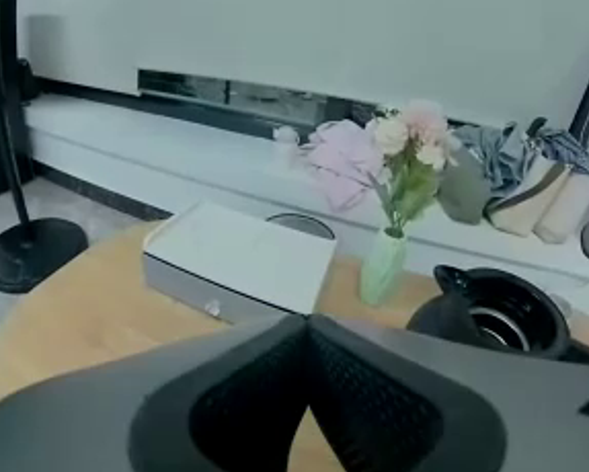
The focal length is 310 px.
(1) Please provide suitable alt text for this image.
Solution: A robotic gripper reaches over a wooden table holding a white box, a vase of flowers and a dark vessel with a spout.
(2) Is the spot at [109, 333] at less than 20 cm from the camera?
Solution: no
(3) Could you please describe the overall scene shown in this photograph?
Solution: A gripper extends over a light wooden table in an indoor setting. On the table are a white box, a pale green vase of flowers and a dark, open-topped vessel with a spout. Behind the table, fabric items and bags rest on a white ledge beneath a pale covering.
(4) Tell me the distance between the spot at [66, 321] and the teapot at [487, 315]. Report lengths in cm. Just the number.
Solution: 49.9
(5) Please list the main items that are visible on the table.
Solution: White box, green vase with flowers, black kettle-like vessel
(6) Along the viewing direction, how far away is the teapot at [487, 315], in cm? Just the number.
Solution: 25.1
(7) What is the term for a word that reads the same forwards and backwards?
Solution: A palindrome
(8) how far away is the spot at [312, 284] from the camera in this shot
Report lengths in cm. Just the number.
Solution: 39.1
